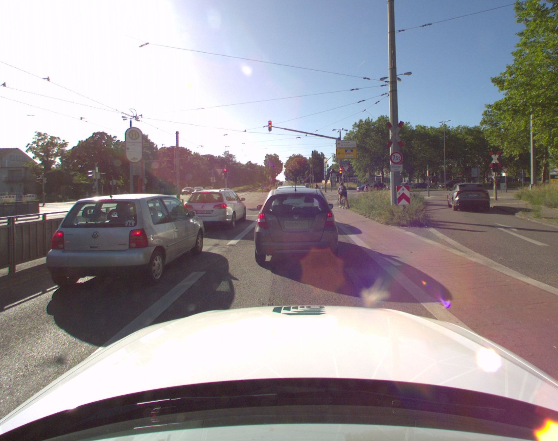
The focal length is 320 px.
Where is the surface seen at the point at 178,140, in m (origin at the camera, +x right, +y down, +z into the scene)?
(-4.54, -3.60, 14.38)

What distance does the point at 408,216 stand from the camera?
1220 centimetres

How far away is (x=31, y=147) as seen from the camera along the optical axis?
63396mm

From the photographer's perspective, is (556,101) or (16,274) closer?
(16,274)

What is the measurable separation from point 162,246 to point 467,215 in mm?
14845

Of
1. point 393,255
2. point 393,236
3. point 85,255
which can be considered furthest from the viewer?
point 393,236

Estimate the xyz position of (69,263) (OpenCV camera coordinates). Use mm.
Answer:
(-3077, 598, 4954)

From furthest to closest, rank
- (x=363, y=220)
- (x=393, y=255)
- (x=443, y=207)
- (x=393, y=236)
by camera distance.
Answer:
(x=443, y=207)
(x=363, y=220)
(x=393, y=236)
(x=393, y=255)

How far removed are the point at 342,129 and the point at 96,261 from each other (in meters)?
60.2

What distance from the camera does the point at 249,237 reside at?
380 inches

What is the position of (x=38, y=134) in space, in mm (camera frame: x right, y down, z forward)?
(-47107, -16885, 63345)

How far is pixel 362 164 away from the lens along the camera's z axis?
77.1 metres

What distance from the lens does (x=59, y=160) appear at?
59354mm

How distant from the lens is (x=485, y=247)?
7702mm

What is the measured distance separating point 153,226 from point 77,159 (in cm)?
6968

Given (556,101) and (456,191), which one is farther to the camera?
(556,101)

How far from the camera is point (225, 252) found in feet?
25.0

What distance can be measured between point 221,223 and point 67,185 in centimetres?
5843

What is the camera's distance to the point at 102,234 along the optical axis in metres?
5.02

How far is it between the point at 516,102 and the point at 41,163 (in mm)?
75481

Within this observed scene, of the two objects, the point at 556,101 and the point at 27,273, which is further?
the point at 556,101

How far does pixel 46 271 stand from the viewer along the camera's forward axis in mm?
6193

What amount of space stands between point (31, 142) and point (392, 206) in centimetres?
7569
